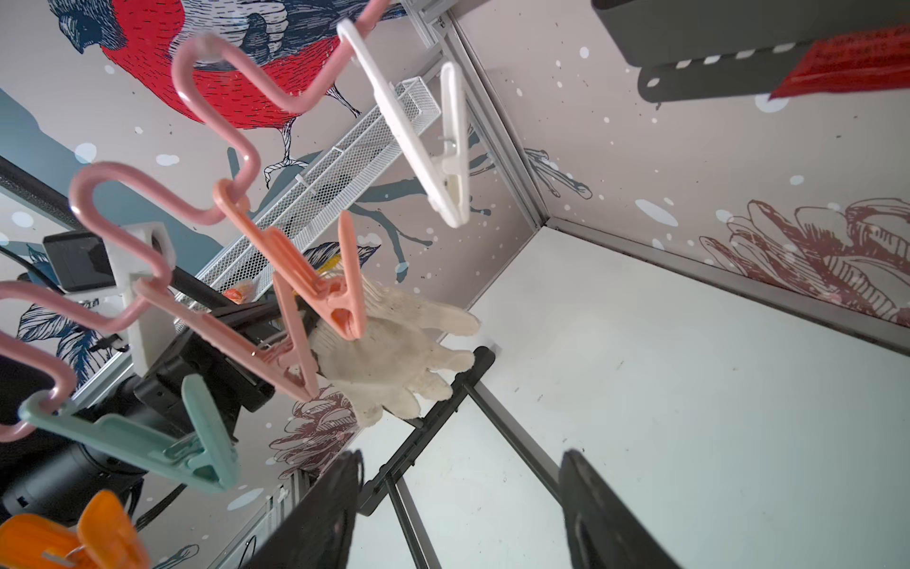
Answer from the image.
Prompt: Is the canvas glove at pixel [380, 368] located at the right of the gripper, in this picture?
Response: No.

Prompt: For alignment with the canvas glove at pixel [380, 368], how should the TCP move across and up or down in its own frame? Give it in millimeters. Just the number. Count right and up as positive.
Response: [-69, -103]

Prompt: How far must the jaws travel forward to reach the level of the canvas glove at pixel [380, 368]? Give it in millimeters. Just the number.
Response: 158

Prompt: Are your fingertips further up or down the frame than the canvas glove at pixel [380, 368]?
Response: Down.

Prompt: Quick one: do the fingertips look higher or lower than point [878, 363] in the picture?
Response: Lower.

